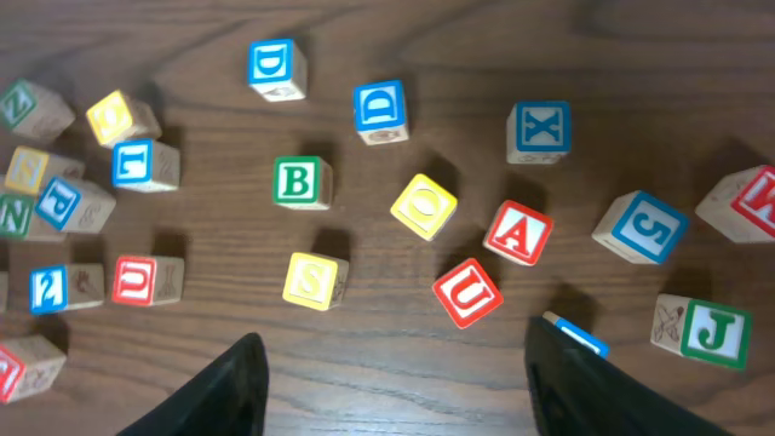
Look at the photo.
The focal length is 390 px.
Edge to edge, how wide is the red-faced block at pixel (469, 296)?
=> About 30 mm.
